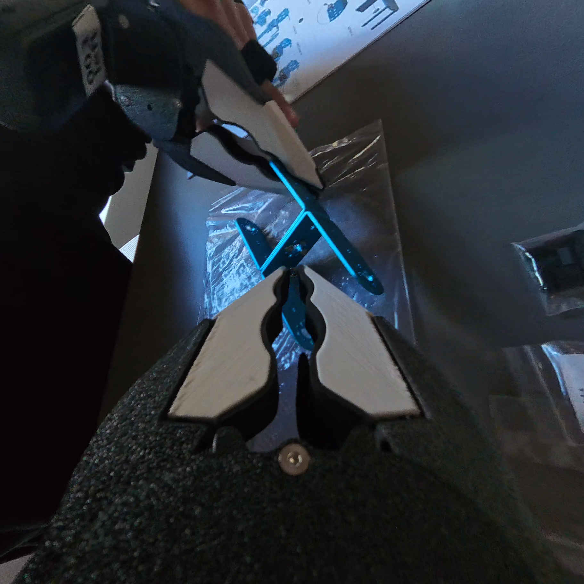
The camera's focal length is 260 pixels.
- Could you estimate how far the printed sheet near 322,27 is from the camera?
- 10.1 in.
- Is it the point at 565,38 or the point at 101,244 that's farther from the camera?
- The point at 101,244.
- How much farther from the viewer is the point at 0,336 than the point at 377,352?
- 6.0 in.
- Estimate the distance from the camera to the point at 160,160.
- 14.3 in.
- Tell me the distance between the camera and the point at 332,166.
- 8.1 in.
- is the point at 260,233 further away than 20 in from cam
Write 1 for yes and 0 for no.
- 0
- Distance, the point at 565,38 to the printed sheet near 322,27?
- 8.0 in.
